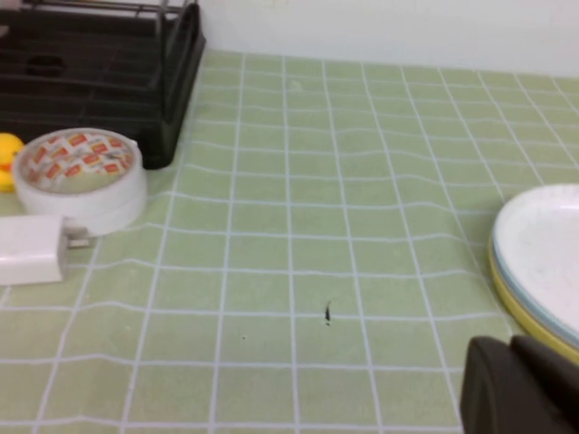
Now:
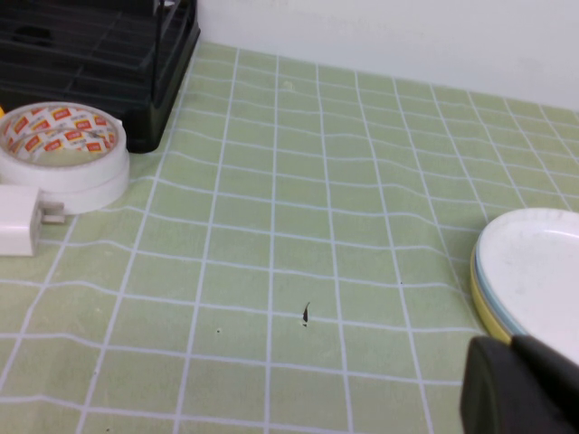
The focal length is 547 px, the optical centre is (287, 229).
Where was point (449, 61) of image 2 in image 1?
[456, 41]
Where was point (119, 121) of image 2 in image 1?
[134, 141]
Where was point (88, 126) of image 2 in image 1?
[104, 148]
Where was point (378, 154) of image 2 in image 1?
[389, 145]
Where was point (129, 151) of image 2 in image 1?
[146, 168]
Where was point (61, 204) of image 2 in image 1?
[85, 228]
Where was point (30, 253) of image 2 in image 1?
[59, 279]
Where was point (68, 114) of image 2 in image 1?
[84, 139]
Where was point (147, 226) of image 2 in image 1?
[168, 241]
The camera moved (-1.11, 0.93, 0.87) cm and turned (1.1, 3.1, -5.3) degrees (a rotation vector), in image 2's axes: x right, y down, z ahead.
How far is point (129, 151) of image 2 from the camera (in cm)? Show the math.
Same point in image 1: (146, 168)
Lens distortion: small
With the camera's turn undone = (146, 168) rotated by (-1.1, -3.1, 5.3) degrees = (120, 163)
Disparity in y = 163 - 151 = 12 px
Pixels from centre = 163 - 229 = -66 px
Depth = (focal length * move down - pixels from centre * move ahead) / disparity = (547 * 0.93 - (-66) * 0.87) / 12 = (508.71 - (-57.42)) / 12 = 566.13 / 12 = 47.2 cm
